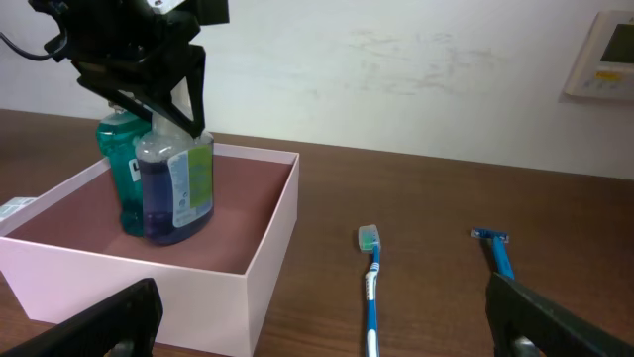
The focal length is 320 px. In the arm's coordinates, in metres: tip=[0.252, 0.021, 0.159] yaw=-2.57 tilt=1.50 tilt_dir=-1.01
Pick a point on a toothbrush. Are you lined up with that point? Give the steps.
Toothbrush: at (369, 232)
Going straight down, the gripper lands: below the picture
Error right in the picture: about 0.074 m
Error up in the picture: about 0.231 m
Picture right, in the arm's axes = (cos(yaw), sin(yaw)) = (cos(-2.57), sin(-2.57)) = (-0.841, -0.541)
Picture up, in the arm's axes = (-sin(yaw), cos(yaw)) = (0.541, -0.841)
Move = error right * picture right + error up * picture up = 0.074 * (-0.841, -0.541) + 0.231 * (0.541, -0.841) = (0.063, -0.234) m
Target = tip + move = (0.252, 0.021) + (0.063, -0.234) = (0.315, -0.213) m
Length of the move = sqrt(0.063^2 + (-0.234)^2) = 0.242 m
Lined up (within 0.02 m)? 0.242 >= 0.02, so no
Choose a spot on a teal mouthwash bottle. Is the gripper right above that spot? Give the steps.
Teal mouthwash bottle: at (122, 129)
Going straight down, the gripper lands: below the picture
Error right in the picture: about -0.179 m
Error up in the picture: about 0.220 m
Picture right, in the arm's axes = (cos(yaw), sin(yaw)) = (cos(-2.57), sin(-2.57)) = (-0.841, -0.541)
Picture up, in the arm's axes = (-sin(yaw), cos(yaw)) = (0.541, -0.841)
Move = error right * picture right + error up * picture up = -0.179 * (-0.841, -0.541) + 0.220 * (0.541, -0.841) = (0.270, -0.088) m
Target = tip + move = (0.252, 0.021) + (0.270, -0.088) = (0.522, -0.067) m
Length of the move = sqrt(0.270^2 + (-0.088)^2) = 0.284 m
Lined up (within 0.02 m)? 0.284 >= 0.02, so no
